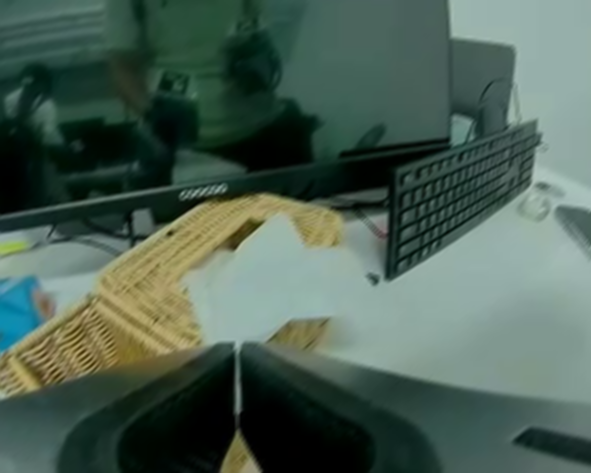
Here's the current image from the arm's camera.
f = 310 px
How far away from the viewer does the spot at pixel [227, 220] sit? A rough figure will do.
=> ~10 inches
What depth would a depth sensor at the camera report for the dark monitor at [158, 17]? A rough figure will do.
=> ~8 inches
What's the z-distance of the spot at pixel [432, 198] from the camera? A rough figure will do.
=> ~13 inches
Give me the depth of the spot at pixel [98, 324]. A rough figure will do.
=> ~8 inches
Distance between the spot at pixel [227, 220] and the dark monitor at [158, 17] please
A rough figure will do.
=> ~7 inches
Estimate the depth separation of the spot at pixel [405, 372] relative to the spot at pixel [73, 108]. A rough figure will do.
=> ~3 inches
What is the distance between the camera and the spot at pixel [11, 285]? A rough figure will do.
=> ~9 inches
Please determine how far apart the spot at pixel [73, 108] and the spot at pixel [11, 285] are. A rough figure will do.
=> ~8 inches
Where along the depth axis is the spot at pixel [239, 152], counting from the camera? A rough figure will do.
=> ~11 inches
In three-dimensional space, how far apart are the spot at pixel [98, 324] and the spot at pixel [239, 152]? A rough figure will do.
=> ~7 inches
